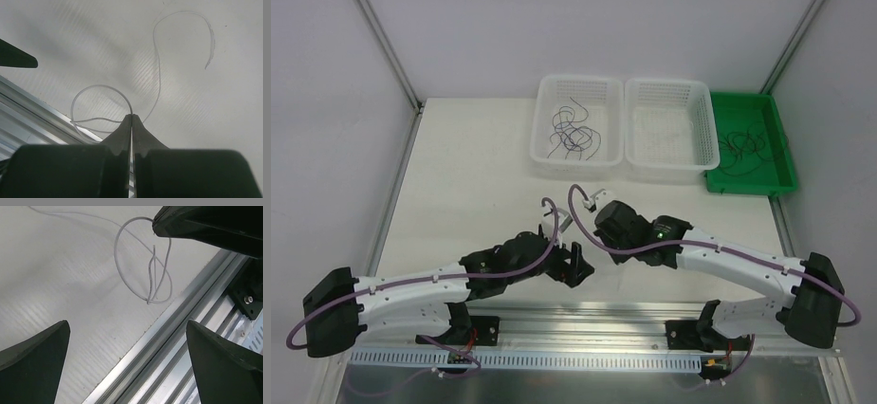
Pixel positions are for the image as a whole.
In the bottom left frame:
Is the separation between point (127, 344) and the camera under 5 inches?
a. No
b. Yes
a.

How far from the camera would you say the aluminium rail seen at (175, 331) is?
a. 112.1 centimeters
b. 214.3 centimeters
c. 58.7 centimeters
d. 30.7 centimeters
d.

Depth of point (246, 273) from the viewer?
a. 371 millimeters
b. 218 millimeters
a.

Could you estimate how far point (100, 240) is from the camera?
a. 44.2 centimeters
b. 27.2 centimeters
b.

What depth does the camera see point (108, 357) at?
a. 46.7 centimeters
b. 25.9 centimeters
b.

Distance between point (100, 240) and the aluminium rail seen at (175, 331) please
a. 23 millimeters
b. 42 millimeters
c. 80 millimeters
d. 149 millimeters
d.

